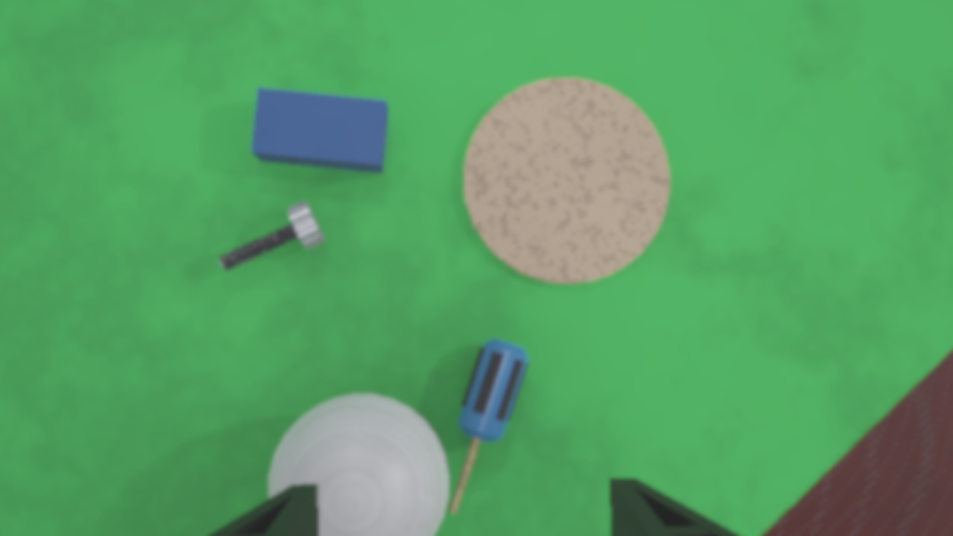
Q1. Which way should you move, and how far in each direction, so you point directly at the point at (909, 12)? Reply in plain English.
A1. For a straight-on approach to the point at (909, 12), shift the end effector 7.8 inches right and 5.9 inches up.

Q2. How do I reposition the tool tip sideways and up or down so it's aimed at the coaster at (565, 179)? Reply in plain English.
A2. The lateral and vertical move bringing the gripper in line with the coaster is 1.7 inches right and 3.0 inches up.

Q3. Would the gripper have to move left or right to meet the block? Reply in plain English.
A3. Relative to the end effector, the block falls on the left.

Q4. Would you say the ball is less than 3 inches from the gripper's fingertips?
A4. Nope

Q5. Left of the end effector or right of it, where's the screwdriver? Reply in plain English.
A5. In the photo, the screwdriver is found to the right of the gripper.

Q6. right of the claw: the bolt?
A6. Nope

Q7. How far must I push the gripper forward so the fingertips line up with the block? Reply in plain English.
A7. In the gripper's forward direction, the gap from the tips to the block measures 7.0 inches.

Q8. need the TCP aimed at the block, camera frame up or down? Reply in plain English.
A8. From the wrist cam's viewpoint, getting the tool on the block means going up.

